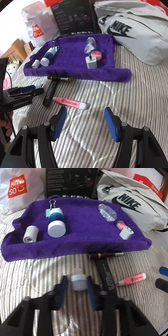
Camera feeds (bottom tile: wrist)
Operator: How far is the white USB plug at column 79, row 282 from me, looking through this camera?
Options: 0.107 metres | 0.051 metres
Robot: 0.107 metres
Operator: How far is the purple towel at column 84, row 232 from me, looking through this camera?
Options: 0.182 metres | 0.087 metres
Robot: 0.182 metres
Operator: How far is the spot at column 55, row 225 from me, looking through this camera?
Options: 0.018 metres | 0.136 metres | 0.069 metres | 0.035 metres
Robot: 0.136 metres
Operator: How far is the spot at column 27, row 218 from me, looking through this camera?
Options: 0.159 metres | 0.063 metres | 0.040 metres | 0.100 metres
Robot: 0.159 metres
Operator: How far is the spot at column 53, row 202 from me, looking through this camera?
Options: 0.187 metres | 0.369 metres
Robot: 0.187 metres
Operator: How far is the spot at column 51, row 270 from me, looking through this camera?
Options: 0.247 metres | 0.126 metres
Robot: 0.126 metres
